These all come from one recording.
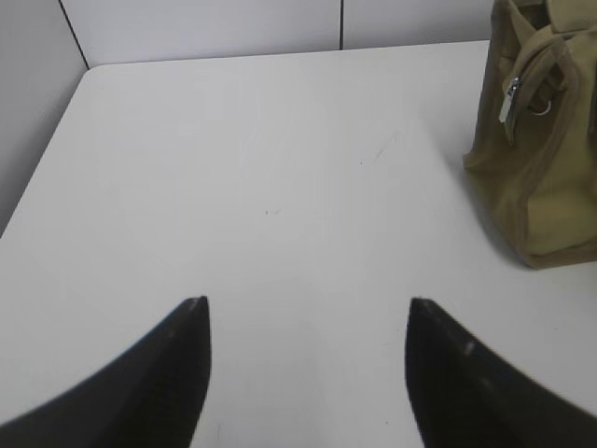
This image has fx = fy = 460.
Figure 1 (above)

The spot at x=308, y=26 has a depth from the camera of 69.9 centimeters.
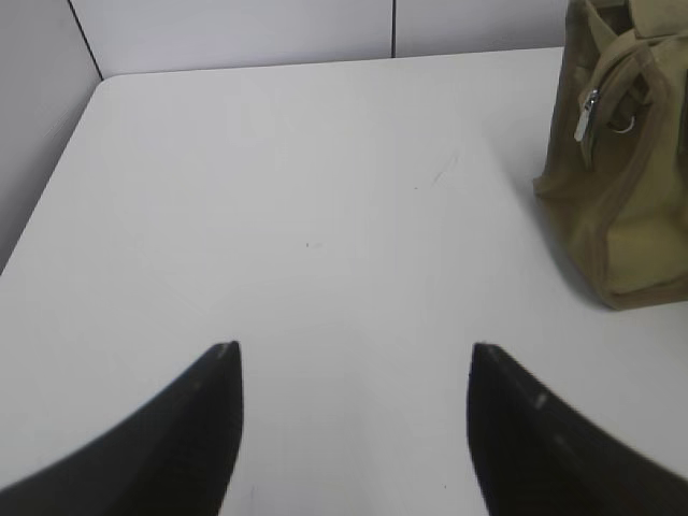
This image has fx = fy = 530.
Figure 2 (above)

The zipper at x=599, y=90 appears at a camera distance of 36.5 centimeters.
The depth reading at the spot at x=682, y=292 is 41.5 centimeters.
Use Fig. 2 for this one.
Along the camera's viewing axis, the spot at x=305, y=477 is 34.7 centimeters out.
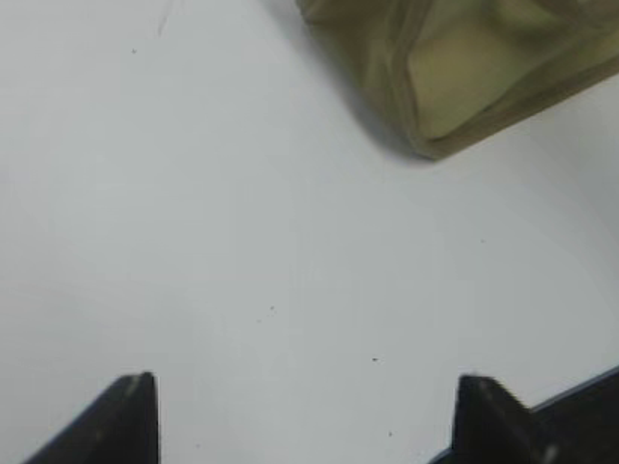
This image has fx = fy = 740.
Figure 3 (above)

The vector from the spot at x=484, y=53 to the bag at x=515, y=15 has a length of 2.4 centimeters.
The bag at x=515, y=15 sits 39.6 centimeters from the camera.
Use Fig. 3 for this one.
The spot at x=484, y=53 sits 40.0 centimeters from the camera.
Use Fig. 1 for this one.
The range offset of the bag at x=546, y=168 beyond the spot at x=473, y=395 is 28.7 centimeters.
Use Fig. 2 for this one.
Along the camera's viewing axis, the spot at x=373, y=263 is 46.6 centimeters out.
